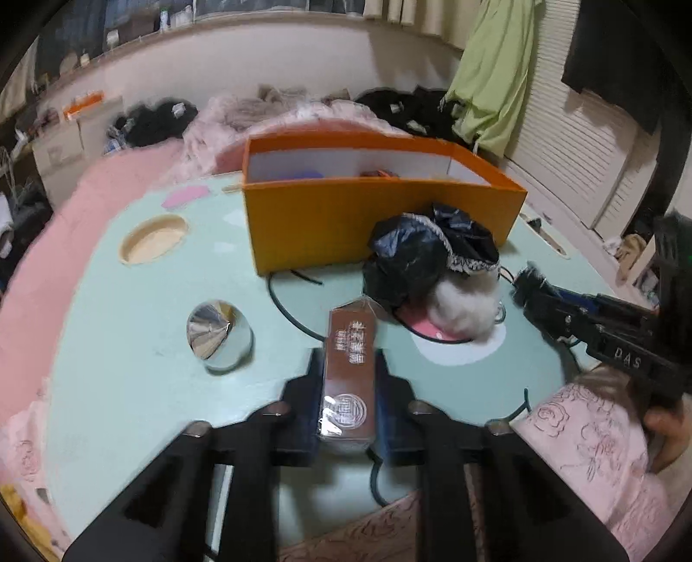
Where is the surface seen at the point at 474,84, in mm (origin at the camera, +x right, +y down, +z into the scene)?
(536, -845, 749)

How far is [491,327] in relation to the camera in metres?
0.15

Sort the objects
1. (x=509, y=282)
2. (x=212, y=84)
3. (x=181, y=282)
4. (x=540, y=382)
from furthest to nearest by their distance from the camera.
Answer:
(x=212, y=84) > (x=509, y=282) > (x=181, y=282) > (x=540, y=382)

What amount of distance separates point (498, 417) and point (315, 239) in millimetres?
158

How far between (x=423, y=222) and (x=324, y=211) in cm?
5.9

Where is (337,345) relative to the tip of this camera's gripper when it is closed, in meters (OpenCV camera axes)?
(-0.002, -0.011, -0.020)

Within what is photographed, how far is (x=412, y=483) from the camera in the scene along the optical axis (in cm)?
9.6

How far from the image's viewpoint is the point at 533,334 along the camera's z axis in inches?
6.45

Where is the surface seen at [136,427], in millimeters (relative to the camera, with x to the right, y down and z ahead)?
(-109, 72, 93)

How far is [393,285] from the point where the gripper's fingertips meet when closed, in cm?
4.7

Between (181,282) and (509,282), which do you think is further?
(509,282)

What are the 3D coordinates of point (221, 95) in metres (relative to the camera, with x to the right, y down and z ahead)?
(-0.567, -0.899, 0.885)

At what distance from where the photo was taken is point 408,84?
42.65 inches

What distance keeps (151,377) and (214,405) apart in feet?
0.15

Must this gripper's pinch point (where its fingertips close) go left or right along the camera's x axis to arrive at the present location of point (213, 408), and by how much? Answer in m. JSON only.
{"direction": "left", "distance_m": 0.064}

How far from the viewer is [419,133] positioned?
104.9 cm

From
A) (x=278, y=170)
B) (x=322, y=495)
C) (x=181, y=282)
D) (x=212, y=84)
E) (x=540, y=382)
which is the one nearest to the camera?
(x=322, y=495)

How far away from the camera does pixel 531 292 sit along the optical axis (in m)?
0.17

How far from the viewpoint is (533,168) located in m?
0.80

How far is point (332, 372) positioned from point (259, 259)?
10.1 cm

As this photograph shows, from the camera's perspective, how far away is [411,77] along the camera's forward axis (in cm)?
105.2

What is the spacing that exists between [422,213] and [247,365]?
0.469 feet

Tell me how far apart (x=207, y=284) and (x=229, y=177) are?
186 mm

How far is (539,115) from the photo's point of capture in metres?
0.68

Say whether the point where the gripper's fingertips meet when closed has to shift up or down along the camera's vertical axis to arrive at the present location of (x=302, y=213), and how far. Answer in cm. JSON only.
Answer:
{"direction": "up", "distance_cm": 8.0}

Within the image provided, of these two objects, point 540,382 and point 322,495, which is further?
point 540,382
